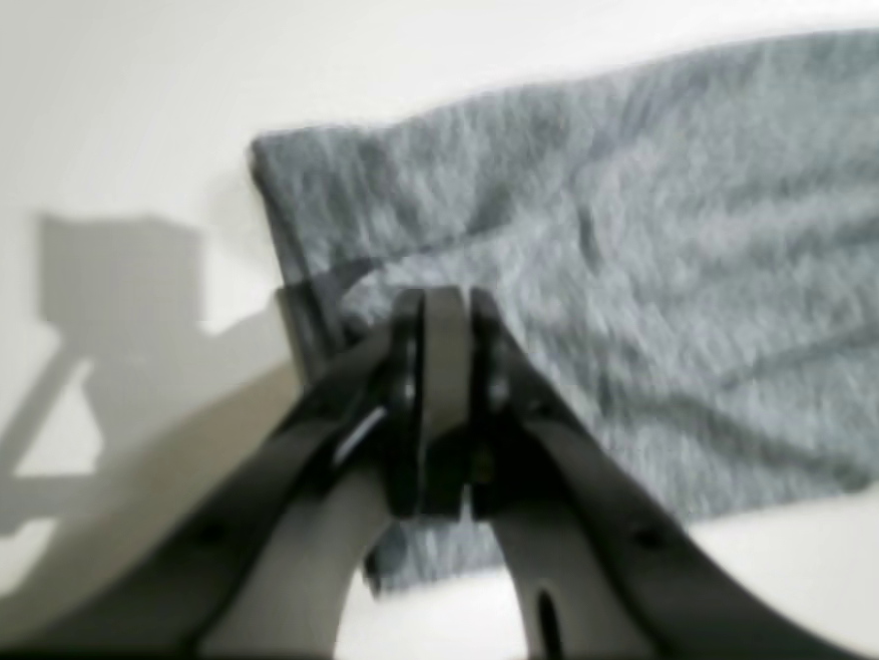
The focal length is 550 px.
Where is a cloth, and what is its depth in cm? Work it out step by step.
Pixel: (755, 222)
Endpoints: (655, 63), (736, 512)
Size in the image = √((736 − 655)² + (512 − 63)²) = 456 px
Actual size ≈ 15.3 cm
Distance = focal length × actual size ÷ size in the image = 550 × 15.3 ÷ 456 = 18.5 cm
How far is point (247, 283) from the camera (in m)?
0.163
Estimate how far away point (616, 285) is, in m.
0.177
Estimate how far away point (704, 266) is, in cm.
18.4
